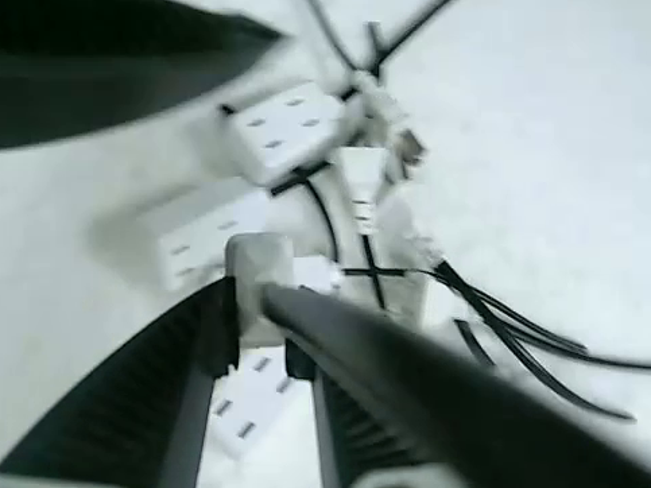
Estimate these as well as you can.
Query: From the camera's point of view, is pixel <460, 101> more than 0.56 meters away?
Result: No
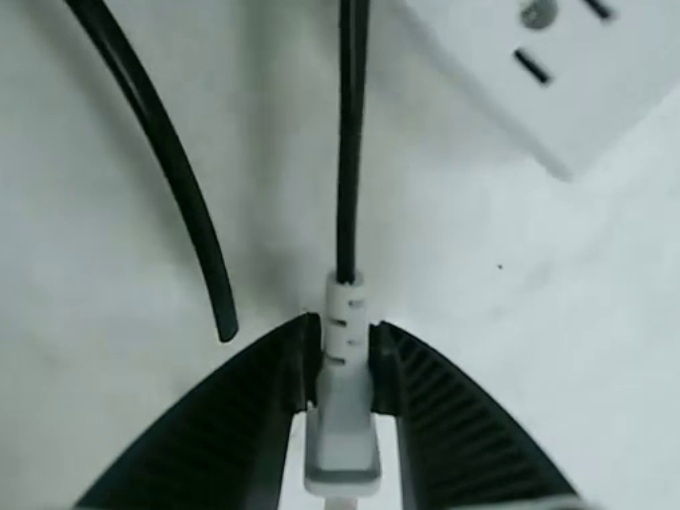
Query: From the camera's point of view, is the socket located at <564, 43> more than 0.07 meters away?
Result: Yes
